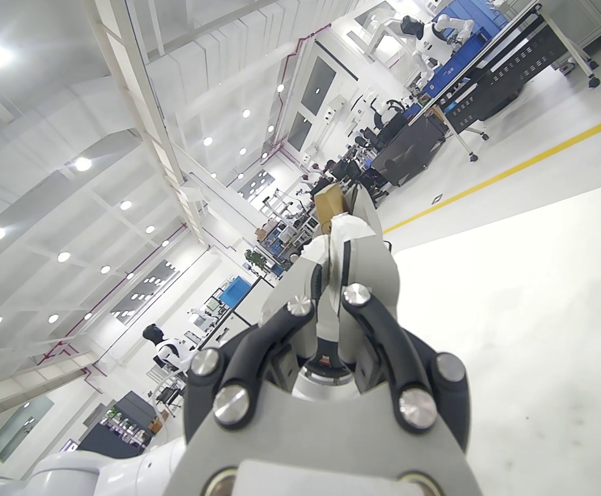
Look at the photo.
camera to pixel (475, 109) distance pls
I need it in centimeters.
229.3 centimeters
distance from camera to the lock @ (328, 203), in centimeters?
17.3 centimeters
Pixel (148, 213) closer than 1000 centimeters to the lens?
Yes
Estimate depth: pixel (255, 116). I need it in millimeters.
6246 millimeters
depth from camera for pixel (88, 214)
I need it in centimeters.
478.5 centimeters
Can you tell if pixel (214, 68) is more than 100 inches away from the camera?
Yes
